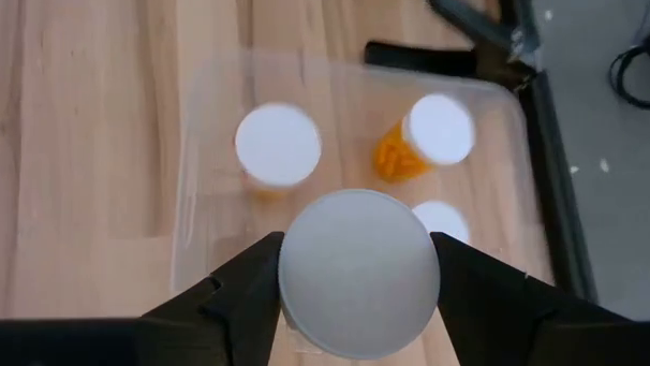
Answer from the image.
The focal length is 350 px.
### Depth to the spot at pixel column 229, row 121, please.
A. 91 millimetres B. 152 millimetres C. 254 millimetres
C

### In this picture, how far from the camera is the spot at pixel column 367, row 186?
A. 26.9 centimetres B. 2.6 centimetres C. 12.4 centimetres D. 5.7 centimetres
A

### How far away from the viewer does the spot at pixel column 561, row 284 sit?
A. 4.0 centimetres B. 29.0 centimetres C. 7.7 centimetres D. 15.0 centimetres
B

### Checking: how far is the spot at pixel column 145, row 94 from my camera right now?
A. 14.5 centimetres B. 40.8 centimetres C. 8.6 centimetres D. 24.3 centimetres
D

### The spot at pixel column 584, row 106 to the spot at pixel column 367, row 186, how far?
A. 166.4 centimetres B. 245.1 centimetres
A

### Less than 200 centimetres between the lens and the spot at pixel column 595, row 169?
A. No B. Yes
B

